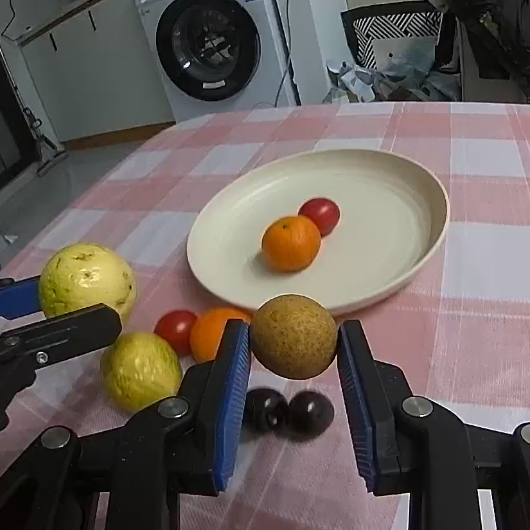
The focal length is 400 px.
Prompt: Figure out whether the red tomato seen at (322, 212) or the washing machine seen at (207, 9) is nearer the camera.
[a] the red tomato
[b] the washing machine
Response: a

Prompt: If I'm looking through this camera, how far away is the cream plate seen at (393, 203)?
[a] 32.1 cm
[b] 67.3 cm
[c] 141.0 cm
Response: a

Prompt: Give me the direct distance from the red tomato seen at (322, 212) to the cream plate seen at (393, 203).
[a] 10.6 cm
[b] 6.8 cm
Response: b

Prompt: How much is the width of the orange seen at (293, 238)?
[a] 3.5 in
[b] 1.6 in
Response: b

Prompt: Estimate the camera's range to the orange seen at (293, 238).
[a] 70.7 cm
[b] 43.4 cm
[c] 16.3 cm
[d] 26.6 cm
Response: d

